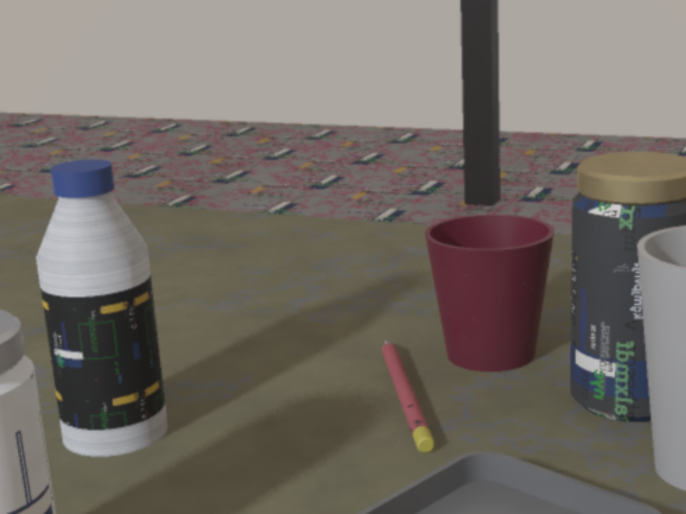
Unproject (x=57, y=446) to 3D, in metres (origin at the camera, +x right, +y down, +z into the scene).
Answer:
(-0.152, 0.102, 0.632)

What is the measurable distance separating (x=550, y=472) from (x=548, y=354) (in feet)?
0.62

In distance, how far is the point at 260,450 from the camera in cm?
61.3

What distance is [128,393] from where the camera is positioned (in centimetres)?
61.1

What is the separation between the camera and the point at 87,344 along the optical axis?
0.60 meters

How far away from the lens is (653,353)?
53.8 centimetres

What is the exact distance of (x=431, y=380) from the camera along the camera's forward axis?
2.254ft

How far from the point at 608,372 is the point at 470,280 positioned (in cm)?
10.2

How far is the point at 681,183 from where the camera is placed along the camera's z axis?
581mm

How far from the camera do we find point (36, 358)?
757 millimetres

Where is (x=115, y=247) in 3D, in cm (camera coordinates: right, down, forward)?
(-11.4, -0.5, 59.3)

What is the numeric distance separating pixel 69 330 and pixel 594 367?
0.27 metres

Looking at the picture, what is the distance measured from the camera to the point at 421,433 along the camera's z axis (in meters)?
0.60

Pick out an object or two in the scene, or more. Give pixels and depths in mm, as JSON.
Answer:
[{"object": "bottle", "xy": [99, 316], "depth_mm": 595}, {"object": "cup", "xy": [490, 287], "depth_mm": 670}, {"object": "pen", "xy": [407, 399], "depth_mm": 643}]
